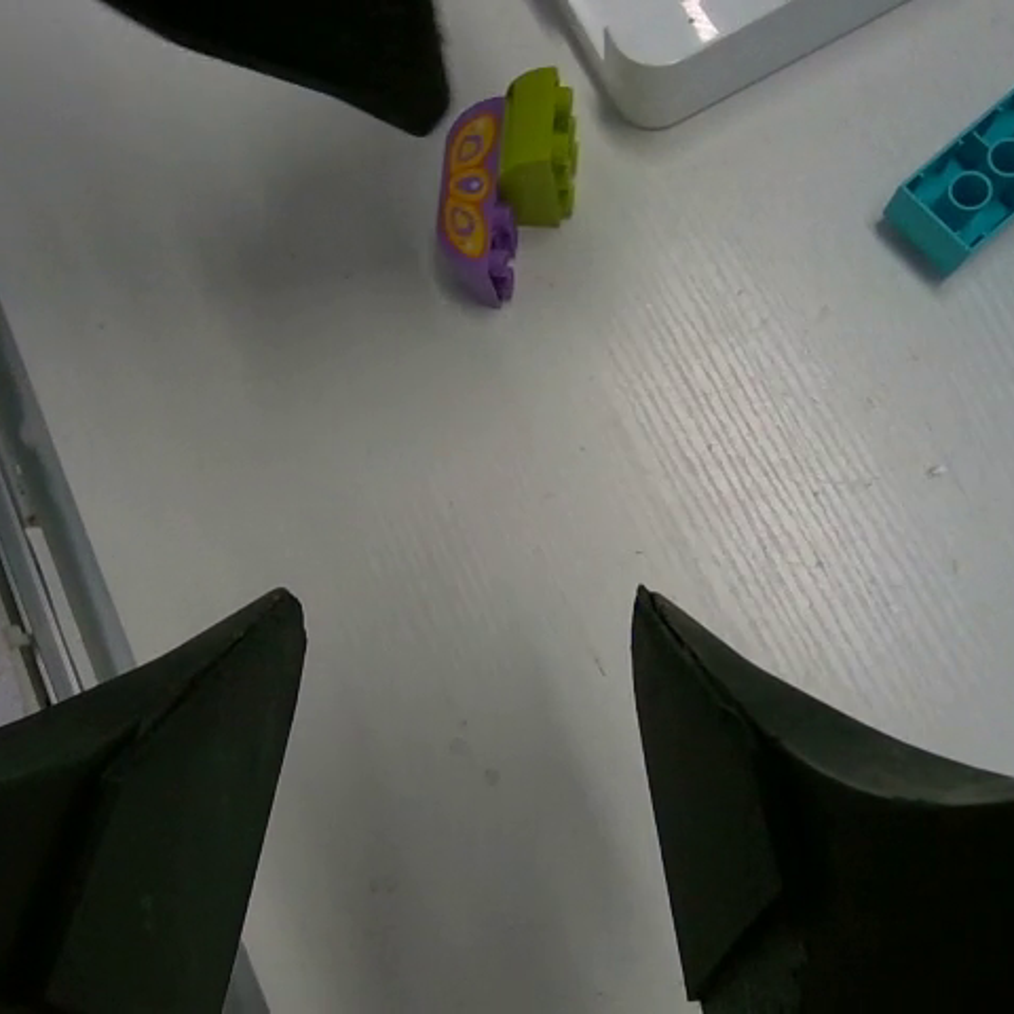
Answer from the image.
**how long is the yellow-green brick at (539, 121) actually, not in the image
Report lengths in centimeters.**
5.2 centimeters

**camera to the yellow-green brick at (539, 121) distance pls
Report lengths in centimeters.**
26.0 centimeters

